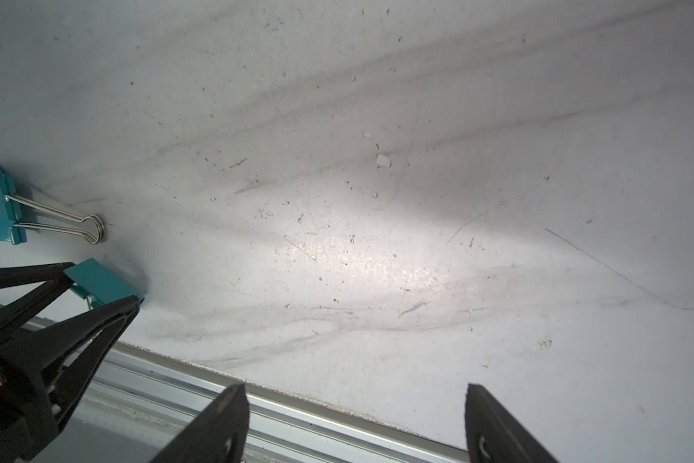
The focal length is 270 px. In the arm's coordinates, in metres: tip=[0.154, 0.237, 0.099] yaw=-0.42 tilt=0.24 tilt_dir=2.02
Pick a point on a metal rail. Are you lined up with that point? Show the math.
Metal rail: at (314, 422)
Where the gripper would land: (383, 284)
Error right in the image: about -0.054 m
Error up in the image: about -0.125 m
Image right, in the arm's axes = (cos(yaw), sin(yaw)) = (cos(-0.42), sin(-0.42)) = (0.913, -0.408)
Image up, in the arm's axes = (-sin(yaw), cos(yaw)) = (0.408, 0.913)
Move = error right * image right + error up * image up = -0.054 * (0.913, -0.408) + (-0.125) * (0.408, 0.913) = (-0.100, -0.092) m
Target = tip + move = (0.154, 0.237) + (-0.100, -0.092) = (0.054, 0.145) m
Length of the move = sqrt((-0.100)^2 + (-0.092)^2) = 0.136 m
Lined up (within 0.02 m)? 0.136 >= 0.02, so no
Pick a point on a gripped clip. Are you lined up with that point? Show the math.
Gripped clip: at (102, 283)
Where the gripper would land: (383, 284)
Error right in the image: about -0.212 m
Error up in the image: about -0.014 m
Image right, in the arm's axes = (cos(yaw), sin(yaw)) = (cos(-0.42), sin(-0.42)) = (0.913, -0.408)
Image up, in the arm's axes = (-sin(yaw), cos(yaw)) = (0.408, 0.913)
Move = error right * image right + error up * image up = -0.212 * (0.913, -0.408) + (-0.014) * (0.408, 0.913) = (-0.199, 0.074) m
Target = tip + move = (0.154, 0.237) + (-0.199, 0.074) = (-0.045, 0.311) m
Length of the move = sqrt((-0.199)^2 + 0.074^2) = 0.212 m
Lined up (within 0.02 m)? 0.212 >= 0.02, so no
